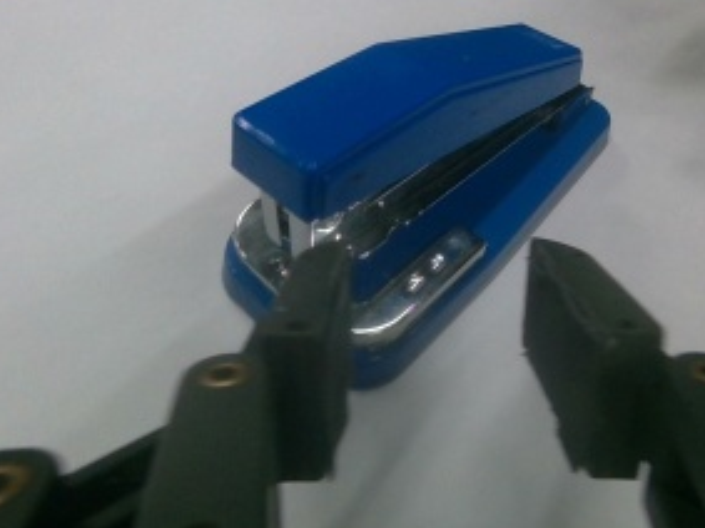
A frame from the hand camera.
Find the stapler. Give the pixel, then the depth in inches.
x=419, y=163, 4 inches
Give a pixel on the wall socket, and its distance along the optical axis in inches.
not found
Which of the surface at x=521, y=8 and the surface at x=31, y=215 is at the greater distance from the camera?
the surface at x=521, y=8
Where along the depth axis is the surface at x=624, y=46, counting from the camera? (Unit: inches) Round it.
9 inches
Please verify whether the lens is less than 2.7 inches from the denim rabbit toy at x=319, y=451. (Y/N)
can't see any denim rabbit toy
